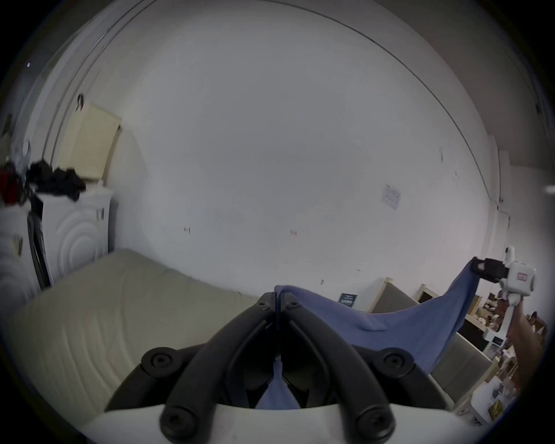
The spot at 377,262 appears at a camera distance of 114.5 cm.
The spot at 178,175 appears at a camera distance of 88.2 cm.
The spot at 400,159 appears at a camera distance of 103.8 cm.
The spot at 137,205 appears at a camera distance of 86.7 cm.
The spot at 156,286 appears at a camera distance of 72.9 cm.
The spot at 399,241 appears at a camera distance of 113.8 cm.
